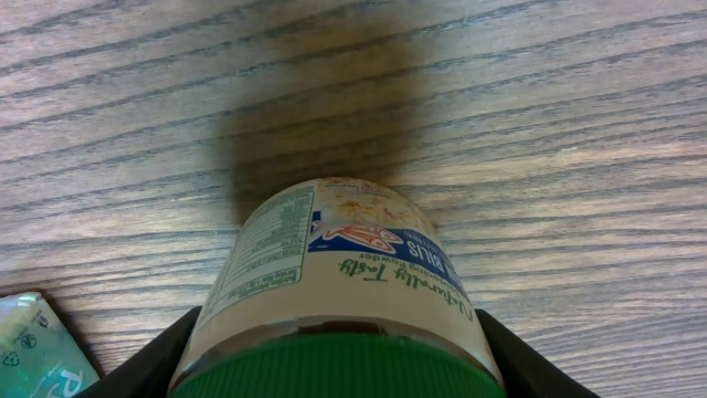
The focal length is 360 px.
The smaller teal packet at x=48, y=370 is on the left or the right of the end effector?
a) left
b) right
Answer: a
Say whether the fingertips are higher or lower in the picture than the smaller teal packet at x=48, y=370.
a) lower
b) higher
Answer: b
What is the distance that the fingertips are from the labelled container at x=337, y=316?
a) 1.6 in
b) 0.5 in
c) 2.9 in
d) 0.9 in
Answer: a
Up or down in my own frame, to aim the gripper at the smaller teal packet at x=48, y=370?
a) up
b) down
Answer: b
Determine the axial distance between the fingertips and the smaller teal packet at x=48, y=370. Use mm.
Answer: 11 mm
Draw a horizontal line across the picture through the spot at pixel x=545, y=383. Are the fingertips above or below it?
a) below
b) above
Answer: b
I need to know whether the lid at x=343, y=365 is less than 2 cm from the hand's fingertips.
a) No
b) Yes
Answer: a
